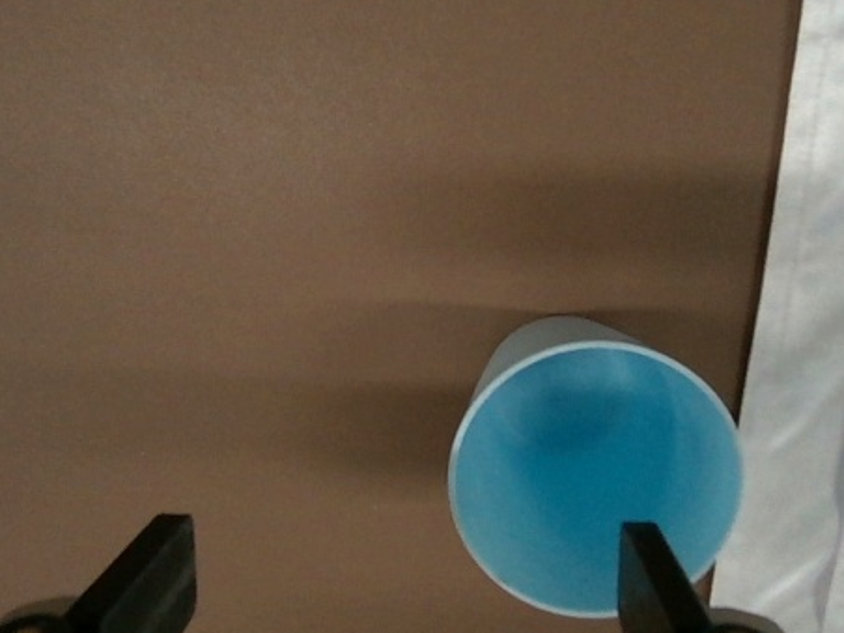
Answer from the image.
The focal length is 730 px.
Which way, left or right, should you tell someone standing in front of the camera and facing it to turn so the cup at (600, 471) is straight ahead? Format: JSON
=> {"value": "left"}
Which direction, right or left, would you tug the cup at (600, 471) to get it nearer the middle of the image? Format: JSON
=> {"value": "left"}
